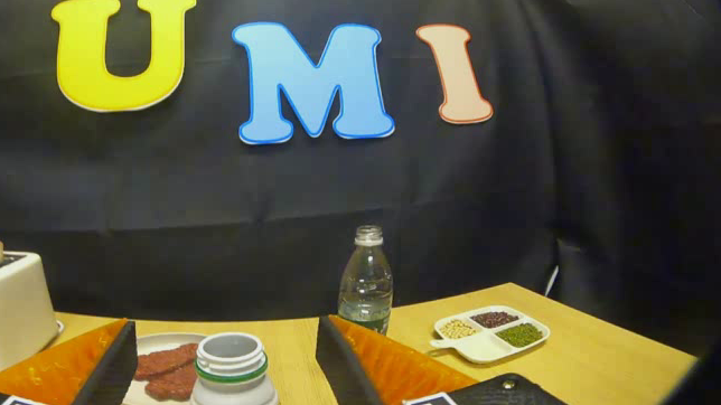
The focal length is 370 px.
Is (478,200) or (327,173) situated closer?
(327,173)

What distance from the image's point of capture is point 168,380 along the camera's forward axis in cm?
33.8

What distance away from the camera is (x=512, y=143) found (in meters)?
0.970

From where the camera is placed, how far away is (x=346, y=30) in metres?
0.789

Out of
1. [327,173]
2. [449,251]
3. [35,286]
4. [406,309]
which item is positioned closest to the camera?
[35,286]

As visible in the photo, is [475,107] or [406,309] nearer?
[406,309]

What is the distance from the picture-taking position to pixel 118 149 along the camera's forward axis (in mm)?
588

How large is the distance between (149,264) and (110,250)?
8.7cm

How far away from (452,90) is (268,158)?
1.725 feet

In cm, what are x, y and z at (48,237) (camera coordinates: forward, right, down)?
(52.8, -59.8, 9.5)

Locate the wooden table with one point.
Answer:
[580,373]

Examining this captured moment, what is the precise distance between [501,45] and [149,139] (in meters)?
0.989

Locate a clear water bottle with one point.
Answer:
[365, 283]

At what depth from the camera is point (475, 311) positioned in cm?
59.4

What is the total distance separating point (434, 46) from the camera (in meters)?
0.881

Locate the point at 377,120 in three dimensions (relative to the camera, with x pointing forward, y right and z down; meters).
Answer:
(0.830, 0.047, -0.212)

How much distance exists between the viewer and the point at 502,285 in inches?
29.59

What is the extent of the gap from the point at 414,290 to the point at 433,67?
63.2 cm

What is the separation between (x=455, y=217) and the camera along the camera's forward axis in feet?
3.026
